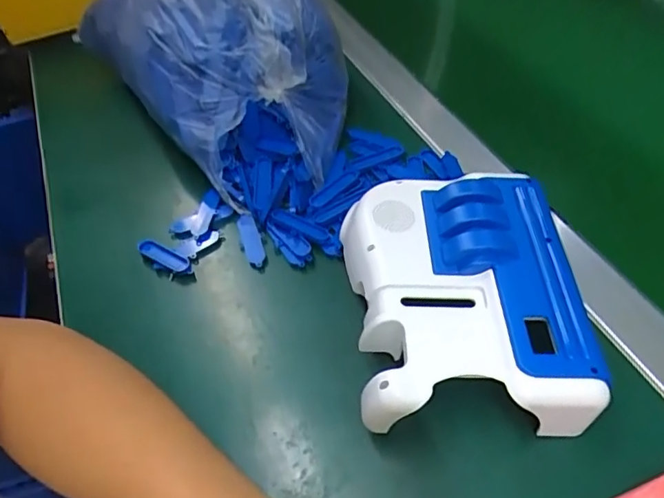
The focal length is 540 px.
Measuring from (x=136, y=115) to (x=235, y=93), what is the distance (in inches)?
4.67

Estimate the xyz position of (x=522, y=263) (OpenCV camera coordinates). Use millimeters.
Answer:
(116, 9, 331)

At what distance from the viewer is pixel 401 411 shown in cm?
29.1

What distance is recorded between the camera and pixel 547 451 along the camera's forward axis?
0.314 meters

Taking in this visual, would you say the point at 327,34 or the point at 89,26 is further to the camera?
the point at 89,26

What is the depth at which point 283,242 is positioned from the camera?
0.437m

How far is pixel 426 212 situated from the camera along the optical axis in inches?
14.30

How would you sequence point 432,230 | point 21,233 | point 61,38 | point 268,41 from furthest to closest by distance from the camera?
1. point 21,233
2. point 61,38
3. point 268,41
4. point 432,230

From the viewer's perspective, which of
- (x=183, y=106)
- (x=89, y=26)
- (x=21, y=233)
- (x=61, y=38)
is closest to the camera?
(x=183, y=106)

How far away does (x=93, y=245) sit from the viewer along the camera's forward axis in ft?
1.879

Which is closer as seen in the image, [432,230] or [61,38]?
[432,230]

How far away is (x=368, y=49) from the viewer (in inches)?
31.30

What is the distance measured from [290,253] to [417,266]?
0.402ft

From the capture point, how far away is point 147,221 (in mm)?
511

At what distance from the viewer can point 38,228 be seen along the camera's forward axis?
1071 mm

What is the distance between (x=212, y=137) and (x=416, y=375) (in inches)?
10.42

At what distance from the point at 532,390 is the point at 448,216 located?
123 mm

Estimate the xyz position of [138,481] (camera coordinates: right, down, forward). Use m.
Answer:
(-0.101, 0.121, 0.283)

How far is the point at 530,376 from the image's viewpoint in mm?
288

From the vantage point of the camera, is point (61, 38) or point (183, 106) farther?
point (61, 38)

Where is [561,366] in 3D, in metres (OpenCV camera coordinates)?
(0.123, 0.063, 0.289)

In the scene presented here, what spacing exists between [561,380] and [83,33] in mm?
546

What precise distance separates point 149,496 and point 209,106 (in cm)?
29.7
